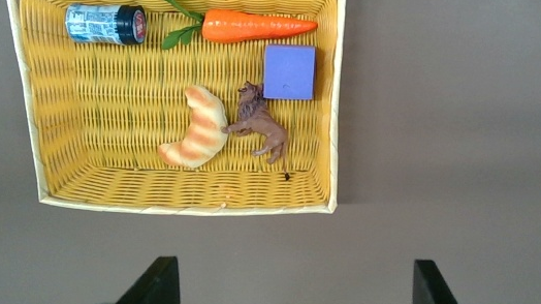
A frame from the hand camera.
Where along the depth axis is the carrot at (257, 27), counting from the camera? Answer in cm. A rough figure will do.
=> About 50 cm.
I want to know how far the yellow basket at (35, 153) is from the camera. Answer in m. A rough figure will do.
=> It's 0.50 m away.
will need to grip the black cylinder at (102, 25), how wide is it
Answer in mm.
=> Looks like 46 mm.
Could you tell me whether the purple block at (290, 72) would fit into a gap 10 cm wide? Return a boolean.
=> true
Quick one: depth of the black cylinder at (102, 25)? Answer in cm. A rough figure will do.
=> Roughly 48 cm from the viewpoint.
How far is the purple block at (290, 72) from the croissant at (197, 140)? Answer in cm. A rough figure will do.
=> Close to 16 cm.
